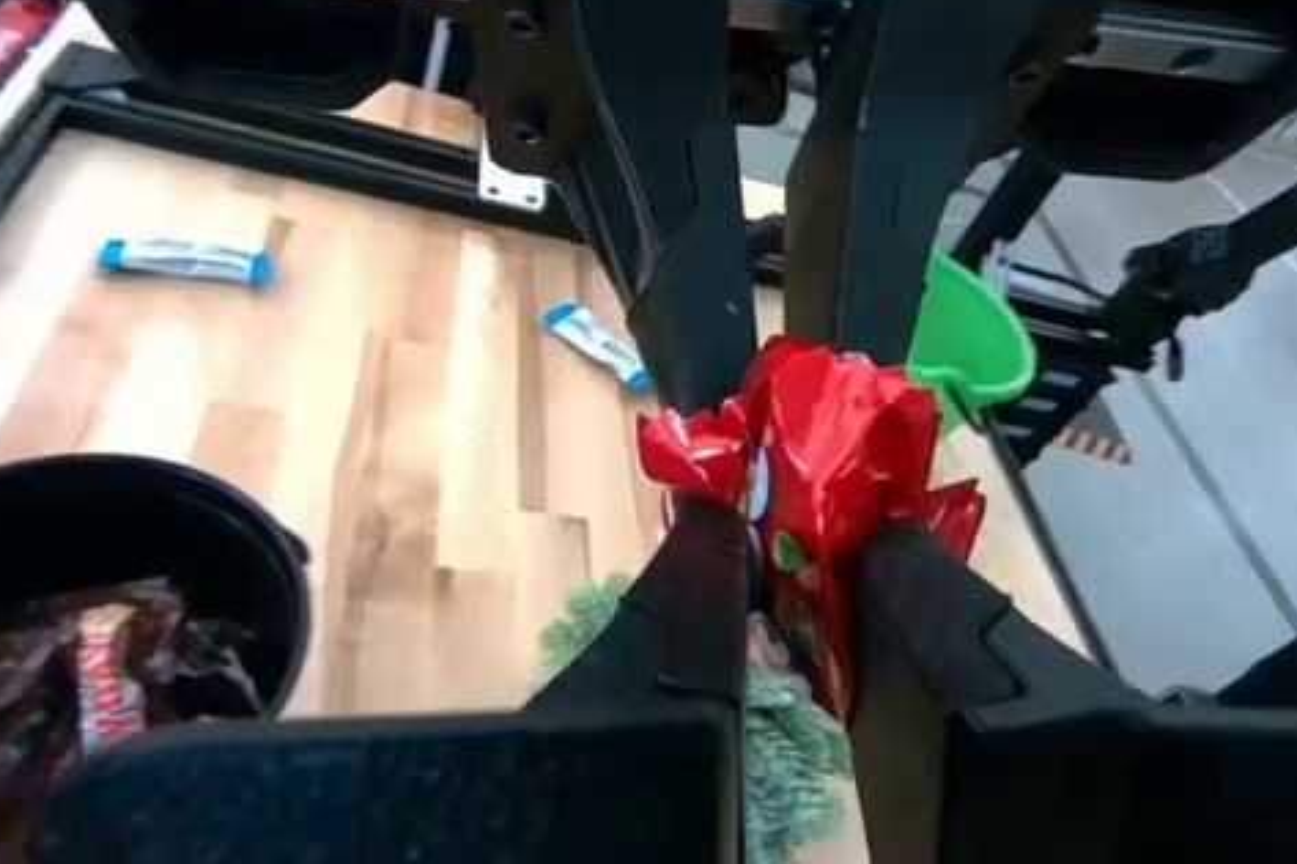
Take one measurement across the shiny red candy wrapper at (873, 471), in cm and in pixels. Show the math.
True size ≈ 2.5 cm
Endpoints: (763, 555), (940, 421)
Apparent size = √((940 − 763)² + (555 − 421)²) = 222 px
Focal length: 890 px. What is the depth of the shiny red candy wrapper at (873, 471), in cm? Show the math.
Depth = focal length × true size / apparent size = 890 × 2.5 / 222 = 10.0 cm
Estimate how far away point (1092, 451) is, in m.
2.298
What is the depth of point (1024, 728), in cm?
5.7
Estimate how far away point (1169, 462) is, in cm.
251.0
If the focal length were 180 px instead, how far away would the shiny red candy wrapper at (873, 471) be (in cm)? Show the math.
Depth = focal length × true size / apparent size = 180 × 2.5 / 222 = 2.0 cm
